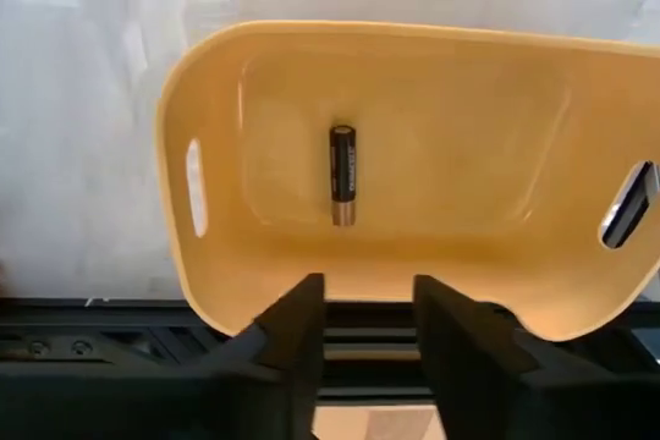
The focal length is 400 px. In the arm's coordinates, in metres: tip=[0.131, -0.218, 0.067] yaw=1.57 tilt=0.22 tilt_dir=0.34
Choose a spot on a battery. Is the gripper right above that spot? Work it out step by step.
Battery: pixel (344, 176)
Spot straight below the gripper: (332, 182)
Error right in the image ~ 0.005 m
Error up in the image ~ 0.003 m
Image right, in the arm's axes = (cos(yaw), sin(yaw)) = (cos(1.57), sin(1.57)) = (0.001, 1.000)
Image up, in the arm's axes = (-sin(yaw), cos(yaw)) = (-1.000, 0.001)
Move = error right * image right + error up * image up = 0.005 * (0.001, 1.000) + 0.003 * (-1.000, 0.001) = (-0.003, 0.005) m
New position = tip + move = (0.131, -0.218) + (-0.003, 0.005) = (0.128, -0.213) m
Length of the move = sqrt((-0.003)**2 + 0.005**2) = 0.006 m
Lined up (within 0.02 m)? 0.006 < 0.02, so yes
